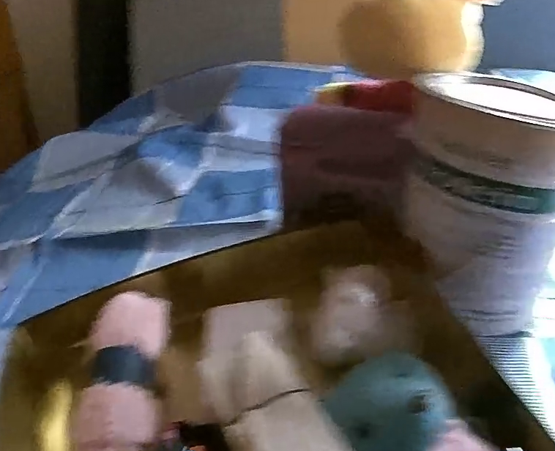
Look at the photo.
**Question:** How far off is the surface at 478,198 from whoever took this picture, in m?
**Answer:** 0.251

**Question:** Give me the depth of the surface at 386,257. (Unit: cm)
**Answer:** 29.8

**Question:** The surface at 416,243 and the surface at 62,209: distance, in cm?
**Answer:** 46.8

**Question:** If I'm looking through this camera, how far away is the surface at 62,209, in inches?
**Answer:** 22.1

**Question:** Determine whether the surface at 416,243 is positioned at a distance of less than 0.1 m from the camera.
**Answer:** no

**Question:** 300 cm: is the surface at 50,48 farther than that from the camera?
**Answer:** no

